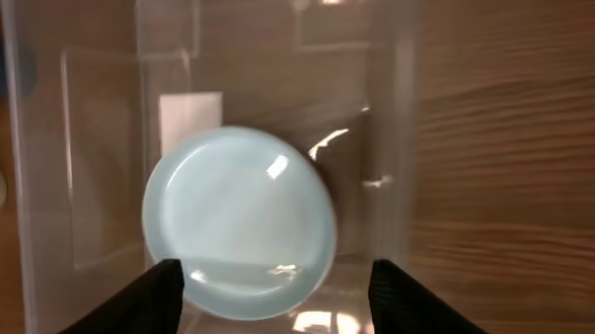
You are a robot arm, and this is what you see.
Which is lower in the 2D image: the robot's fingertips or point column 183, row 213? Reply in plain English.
In the 2D image, the robot's fingertips appear lower than point column 183, row 213.

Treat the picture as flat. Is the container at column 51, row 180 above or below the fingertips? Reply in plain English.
The container at column 51, row 180 appears above the fingertips in the picture.

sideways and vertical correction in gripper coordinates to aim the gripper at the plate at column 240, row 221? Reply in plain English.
Move the gripper 31 millimetres left and 121 millimetres down.

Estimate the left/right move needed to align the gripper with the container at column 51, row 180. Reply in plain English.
281 millimetres left, roughly.

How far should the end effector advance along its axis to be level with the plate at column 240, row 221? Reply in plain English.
About 199 millimetres, forward only.

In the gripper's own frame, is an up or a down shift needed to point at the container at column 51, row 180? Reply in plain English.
It's down.

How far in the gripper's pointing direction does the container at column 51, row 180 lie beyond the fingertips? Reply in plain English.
About 292 millimetres, forward only.

